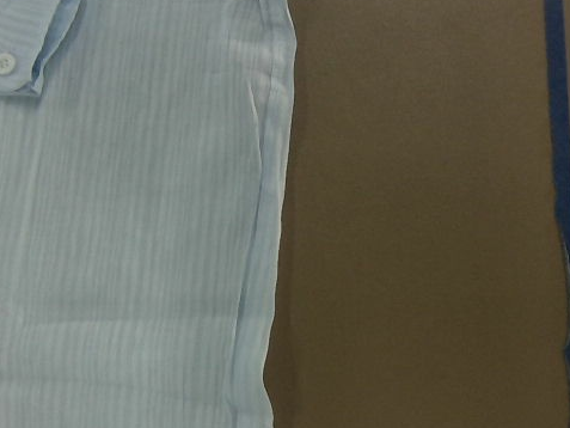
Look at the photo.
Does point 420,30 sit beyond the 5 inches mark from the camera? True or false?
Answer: True
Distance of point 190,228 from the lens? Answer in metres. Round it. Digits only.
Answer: 0.28
